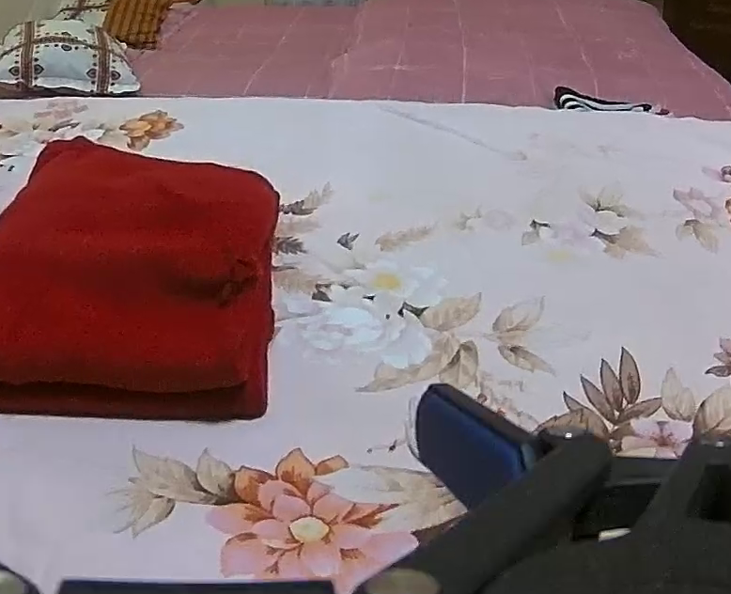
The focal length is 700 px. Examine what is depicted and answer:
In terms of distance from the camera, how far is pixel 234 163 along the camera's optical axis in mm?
630

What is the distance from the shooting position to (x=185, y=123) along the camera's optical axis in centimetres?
70.5

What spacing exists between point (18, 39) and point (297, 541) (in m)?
1.649

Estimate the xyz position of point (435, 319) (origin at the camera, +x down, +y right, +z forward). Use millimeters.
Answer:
(14, 45, 444)

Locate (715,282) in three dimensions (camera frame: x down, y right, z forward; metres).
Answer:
(-0.005, 0.257, 0.461)

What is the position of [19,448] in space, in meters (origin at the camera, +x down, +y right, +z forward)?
(0.089, -0.189, 0.348)

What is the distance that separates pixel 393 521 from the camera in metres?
0.320

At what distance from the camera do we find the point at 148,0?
203.4 cm

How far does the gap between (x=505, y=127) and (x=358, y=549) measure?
1.587ft

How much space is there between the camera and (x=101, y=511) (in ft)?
1.047

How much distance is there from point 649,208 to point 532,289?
16.5 cm

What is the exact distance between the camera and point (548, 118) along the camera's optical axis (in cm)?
69.4

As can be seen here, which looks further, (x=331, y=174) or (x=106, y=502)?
(x=331, y=174)

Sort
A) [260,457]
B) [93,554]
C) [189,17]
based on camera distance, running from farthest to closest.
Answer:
[189,17] > [260,457] > [93,554]

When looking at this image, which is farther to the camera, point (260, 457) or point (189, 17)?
point (189, 17)

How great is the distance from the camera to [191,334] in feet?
1.247

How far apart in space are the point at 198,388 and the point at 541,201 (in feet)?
1.086

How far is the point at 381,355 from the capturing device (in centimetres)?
41.4

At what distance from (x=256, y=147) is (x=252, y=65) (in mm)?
1203

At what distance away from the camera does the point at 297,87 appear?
1.589 meters

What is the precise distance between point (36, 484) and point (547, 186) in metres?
0.453

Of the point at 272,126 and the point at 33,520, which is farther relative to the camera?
the point at 272,126

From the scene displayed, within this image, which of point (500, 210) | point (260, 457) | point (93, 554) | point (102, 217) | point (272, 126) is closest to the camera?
point (93, 554)
